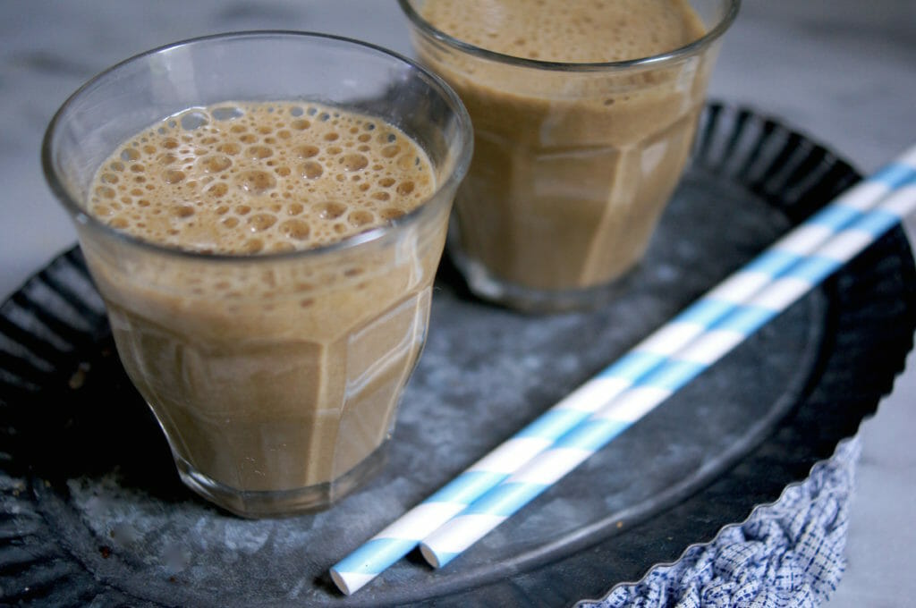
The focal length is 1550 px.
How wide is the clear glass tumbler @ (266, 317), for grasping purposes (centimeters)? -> Just about 7.0 cm.
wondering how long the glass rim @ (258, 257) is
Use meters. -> Looks like 0.083 m.
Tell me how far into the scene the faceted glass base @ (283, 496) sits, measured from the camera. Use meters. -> 0.349 m.
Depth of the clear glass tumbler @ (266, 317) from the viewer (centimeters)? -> Roughly 29.7 cm from the viewpoint.
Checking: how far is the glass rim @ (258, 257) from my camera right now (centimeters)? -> The glass rim @ (258, 257) sits about 28.4 cm away.
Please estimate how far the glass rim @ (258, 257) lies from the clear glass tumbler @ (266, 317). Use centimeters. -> Approximately 1.8 cm.
